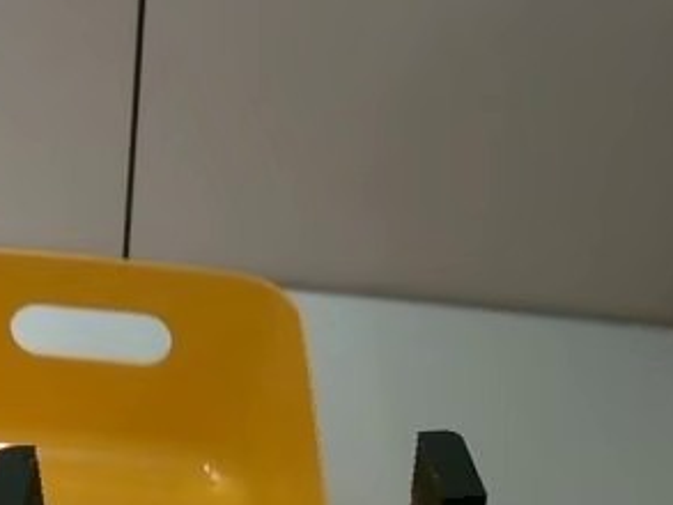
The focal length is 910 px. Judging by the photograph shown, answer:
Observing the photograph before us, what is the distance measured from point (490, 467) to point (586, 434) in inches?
3.22

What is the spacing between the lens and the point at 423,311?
0.679 m

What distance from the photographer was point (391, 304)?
0.681 metres

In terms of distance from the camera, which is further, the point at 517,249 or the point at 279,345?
the point at 517,249

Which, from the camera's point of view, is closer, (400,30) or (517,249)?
(400,30)

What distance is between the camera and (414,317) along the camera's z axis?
26.31 inches

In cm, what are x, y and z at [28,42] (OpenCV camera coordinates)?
(-18.8, -12.9, 54.3)

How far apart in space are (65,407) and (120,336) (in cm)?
10.6

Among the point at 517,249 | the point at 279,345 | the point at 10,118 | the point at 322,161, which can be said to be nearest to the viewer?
the point at 279,345

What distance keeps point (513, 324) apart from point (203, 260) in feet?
0.764

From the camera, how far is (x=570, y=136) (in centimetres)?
62.7

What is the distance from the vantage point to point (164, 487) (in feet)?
1.548

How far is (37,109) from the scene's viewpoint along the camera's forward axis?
0.568m

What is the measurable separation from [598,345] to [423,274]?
0.137m

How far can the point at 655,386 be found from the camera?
663 mm

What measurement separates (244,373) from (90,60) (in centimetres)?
22.9

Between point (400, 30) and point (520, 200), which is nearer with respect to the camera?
point (400, 30)

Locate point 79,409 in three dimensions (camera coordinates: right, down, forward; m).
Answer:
(-0.138, 0.084, 0.469)

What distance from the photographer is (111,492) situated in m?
0.461

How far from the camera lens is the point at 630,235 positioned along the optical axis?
2.228ft

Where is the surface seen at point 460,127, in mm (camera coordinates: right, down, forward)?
(78, -80, 614)

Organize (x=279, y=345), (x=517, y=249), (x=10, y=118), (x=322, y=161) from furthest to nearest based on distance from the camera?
(x=517, y=249), (x=322, y=161), (x=10, y=118), (x=279, y=345)

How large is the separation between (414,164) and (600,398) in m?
0.203
